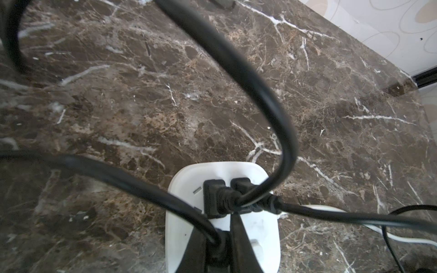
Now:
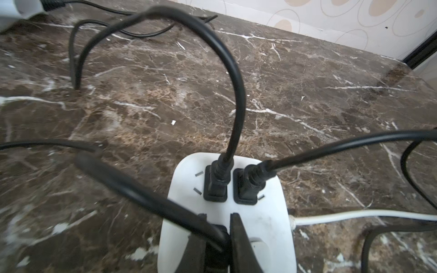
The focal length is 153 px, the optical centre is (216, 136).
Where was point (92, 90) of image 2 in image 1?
[60, 114]
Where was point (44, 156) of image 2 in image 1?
[3, 244]
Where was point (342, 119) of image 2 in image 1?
[351, 162]
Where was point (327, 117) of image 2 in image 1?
[339, 159]
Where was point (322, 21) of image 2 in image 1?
[363, 11]
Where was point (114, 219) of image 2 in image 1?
out of view
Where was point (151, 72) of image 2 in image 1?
[150, 81]
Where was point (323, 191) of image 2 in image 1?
[321, 253]
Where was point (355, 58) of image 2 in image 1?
[378, 72]
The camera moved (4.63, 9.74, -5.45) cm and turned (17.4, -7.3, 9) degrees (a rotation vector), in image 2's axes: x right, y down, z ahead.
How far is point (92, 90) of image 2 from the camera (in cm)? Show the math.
Same point in image 1: (60, 114)
Lens distortion: small
With the camera's turn undone = (60, 114) rotated by (-17.4, 7.3, -9) degrees = (94, 182)
Shift in y = 182 - 90 = 92 px
Pixels from centre = 182 - 136 = 46 px
Depth = (focal length * move down - pixels from centre * move ahead) / shift = (153 * 9.74 - 46 * (-5.45)) / 92 = (1490.22 - (-250.7)) / 92 = 1740.92 / 92 = 18.9 cm
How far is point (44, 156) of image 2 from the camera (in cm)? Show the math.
Same point in image 1: (3, 244)
Lens distortion: small, but non-square pixels can throw off triangulation
Depth ≈ 14.2 cm
